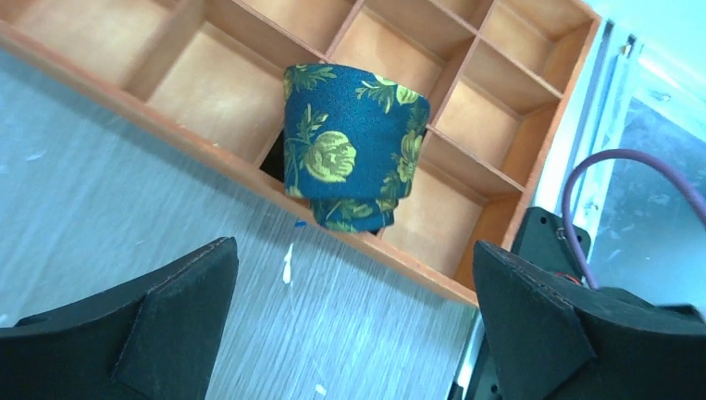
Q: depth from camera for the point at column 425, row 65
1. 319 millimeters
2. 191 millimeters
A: 1
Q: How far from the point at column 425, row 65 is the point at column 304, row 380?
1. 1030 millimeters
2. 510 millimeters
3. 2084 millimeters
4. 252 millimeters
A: 4
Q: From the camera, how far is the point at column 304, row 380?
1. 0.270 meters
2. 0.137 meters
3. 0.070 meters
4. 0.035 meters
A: 1
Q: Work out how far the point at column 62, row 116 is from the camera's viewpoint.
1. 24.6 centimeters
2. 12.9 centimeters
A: 1
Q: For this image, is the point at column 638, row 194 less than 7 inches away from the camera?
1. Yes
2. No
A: 2
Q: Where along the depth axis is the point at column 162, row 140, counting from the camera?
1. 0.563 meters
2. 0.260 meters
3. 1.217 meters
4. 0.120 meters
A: 2
